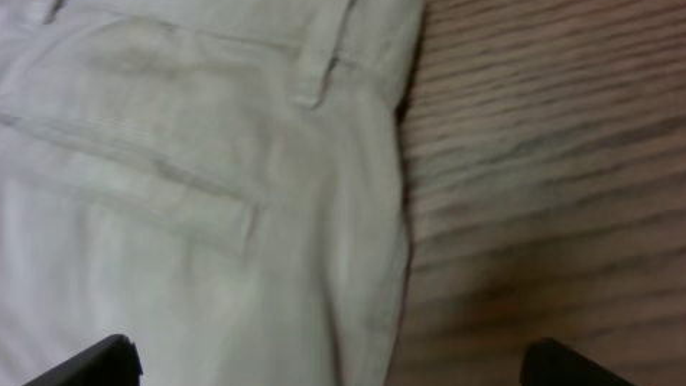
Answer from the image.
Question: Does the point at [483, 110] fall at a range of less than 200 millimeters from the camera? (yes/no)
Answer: Yes.

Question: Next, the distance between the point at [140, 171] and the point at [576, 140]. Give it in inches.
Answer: 6.3 inches.

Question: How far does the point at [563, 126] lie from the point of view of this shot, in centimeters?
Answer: 15.0 centimeters.

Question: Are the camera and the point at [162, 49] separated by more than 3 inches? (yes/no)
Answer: Yes.

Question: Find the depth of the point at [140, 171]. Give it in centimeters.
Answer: 18.8 centimeters.

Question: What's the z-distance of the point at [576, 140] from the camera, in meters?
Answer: 0.149 meters.

